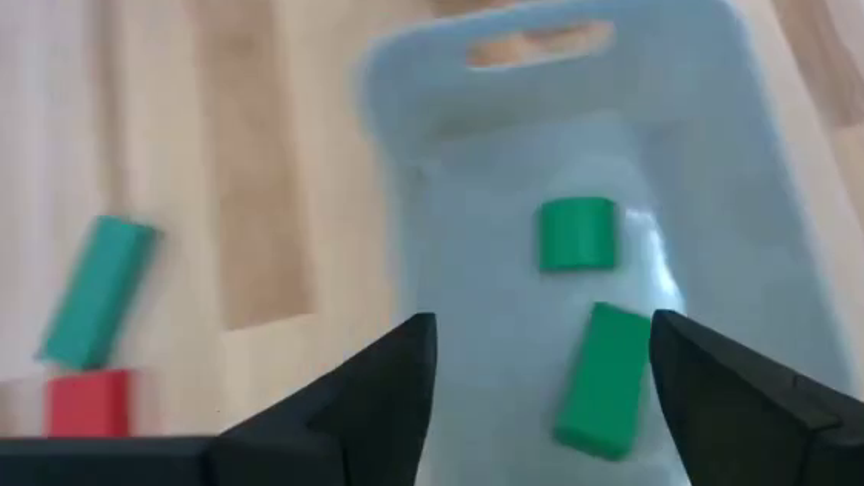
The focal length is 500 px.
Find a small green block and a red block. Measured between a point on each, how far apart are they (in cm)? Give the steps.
Small green block: at (577, 220), depth ≈ 21.0 cm
Red block: at (88, 394), depth ≈ 22.3 cm
Gap across the image ≈ 23.3 cm
Depth gap = 22.3 − 21.0 = 1.3 cm
Total distance = √(gap across the image² + depth gap²) = √(23.3² + 1.3²) = 23.3 cm
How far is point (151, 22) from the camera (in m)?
0.275
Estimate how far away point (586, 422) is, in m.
0.197
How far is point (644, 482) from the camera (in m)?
0.204
